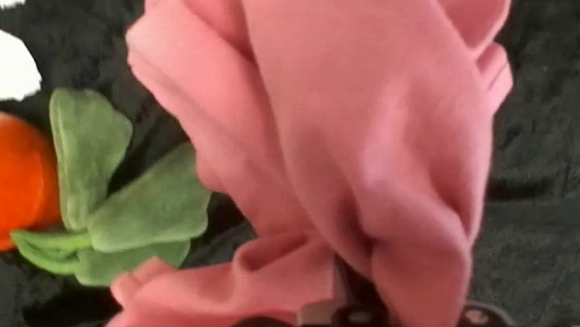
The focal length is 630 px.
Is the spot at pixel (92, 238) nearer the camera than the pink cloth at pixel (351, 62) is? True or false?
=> False.
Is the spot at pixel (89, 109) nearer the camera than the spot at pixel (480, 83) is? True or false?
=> False.
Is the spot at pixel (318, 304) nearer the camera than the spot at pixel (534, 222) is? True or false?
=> True.
